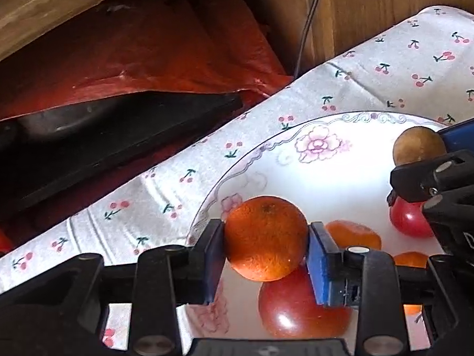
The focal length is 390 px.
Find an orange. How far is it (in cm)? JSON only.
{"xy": [266, 233], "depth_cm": 13.2}
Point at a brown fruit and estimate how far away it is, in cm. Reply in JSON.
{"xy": [417, 142], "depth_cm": 16.2}
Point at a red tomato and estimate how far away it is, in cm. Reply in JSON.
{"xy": [406, 216], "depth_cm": 18.0}
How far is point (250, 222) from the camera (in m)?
0.134
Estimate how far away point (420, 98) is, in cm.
26.5
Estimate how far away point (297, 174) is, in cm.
22.3
